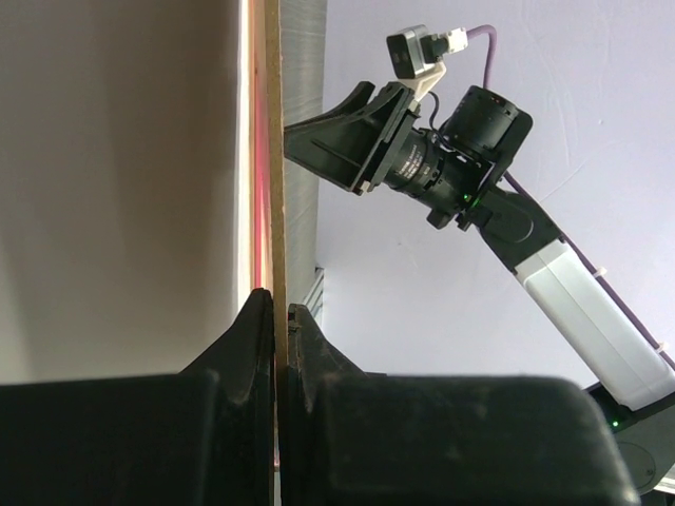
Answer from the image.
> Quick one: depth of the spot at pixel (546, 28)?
Close to 0.632 metres.
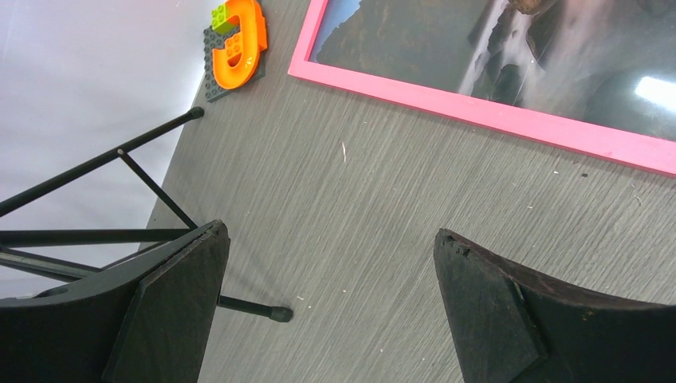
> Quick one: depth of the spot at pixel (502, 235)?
Close to 0.303 metres.
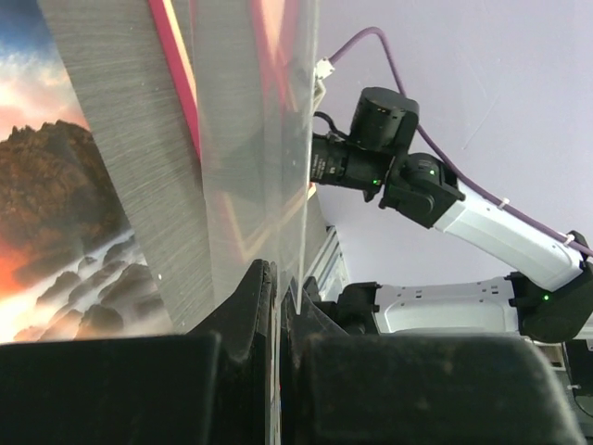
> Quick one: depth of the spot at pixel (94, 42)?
Close to 0.366 metres.
